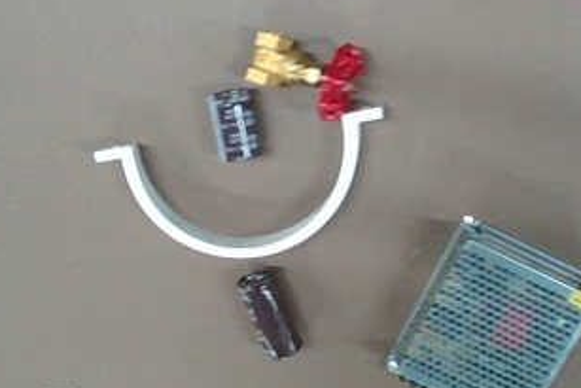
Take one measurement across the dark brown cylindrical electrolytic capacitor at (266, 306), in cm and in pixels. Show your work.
Real span ≈ 6.6 cm
Opposite edges: (252, 271), (285, 355)
Span in the image = √((285 − 252)² + (355 − 271)²) = 90 px
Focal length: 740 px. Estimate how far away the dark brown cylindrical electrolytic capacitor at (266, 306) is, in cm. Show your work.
Depth = focal length × real span / span in the image = 740 × 6.6 / 90 = 54.3 cm
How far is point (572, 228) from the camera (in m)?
0.522
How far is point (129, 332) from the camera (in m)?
0.551
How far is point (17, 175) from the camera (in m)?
0.529
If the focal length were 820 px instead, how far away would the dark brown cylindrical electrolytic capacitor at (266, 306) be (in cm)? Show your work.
Depth = focal length × real span / span in the image = 820 × 6.6 / 90 = 60.1 cm
